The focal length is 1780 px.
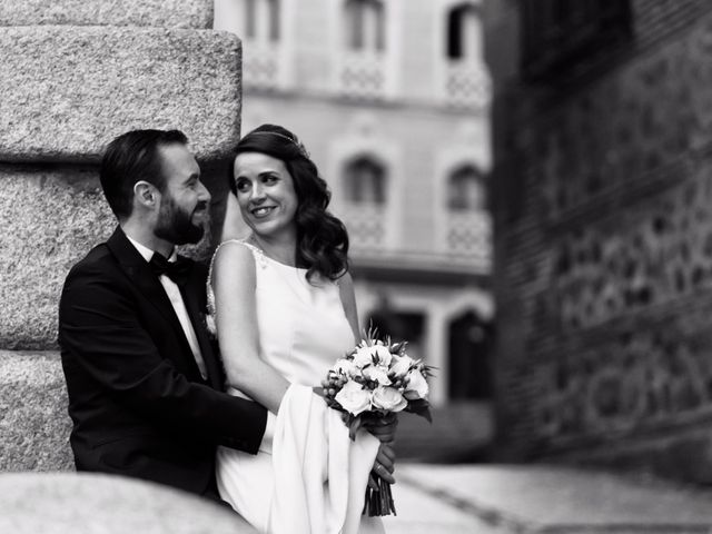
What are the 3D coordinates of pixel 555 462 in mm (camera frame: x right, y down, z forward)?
(1851, 1810, 16469)

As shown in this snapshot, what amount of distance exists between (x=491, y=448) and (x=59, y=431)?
13.3m

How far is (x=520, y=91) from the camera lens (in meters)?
18.0

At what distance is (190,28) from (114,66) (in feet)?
1.03

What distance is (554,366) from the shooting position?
55.2 ft

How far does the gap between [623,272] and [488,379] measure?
2535 cm

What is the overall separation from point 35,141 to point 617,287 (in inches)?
415

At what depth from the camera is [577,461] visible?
15930 millimetres

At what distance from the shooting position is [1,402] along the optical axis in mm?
5430

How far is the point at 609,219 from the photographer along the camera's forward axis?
15.9 m

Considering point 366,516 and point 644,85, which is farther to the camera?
point 644,85

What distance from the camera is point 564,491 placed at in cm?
1332

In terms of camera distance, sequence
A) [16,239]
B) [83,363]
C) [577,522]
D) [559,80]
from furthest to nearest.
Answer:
[559,80] → [577,522] → [16,239] → [83,363]

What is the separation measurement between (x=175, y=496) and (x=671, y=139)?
40.1ft

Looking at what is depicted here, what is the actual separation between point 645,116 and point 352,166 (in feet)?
89.4

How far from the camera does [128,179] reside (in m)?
4.89

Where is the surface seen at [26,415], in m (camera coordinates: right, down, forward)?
(-1.01, 0.45, 5.44)

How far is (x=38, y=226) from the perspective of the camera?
5625 mm

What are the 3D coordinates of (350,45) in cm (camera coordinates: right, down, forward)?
(-12, -533, 4269)

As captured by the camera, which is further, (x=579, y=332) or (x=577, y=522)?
(x=579, y=332)

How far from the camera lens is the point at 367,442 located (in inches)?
192

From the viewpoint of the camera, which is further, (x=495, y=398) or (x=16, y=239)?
(x=495, y=398)

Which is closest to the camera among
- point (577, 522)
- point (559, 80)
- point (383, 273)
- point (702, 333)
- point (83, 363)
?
point (83, 363)
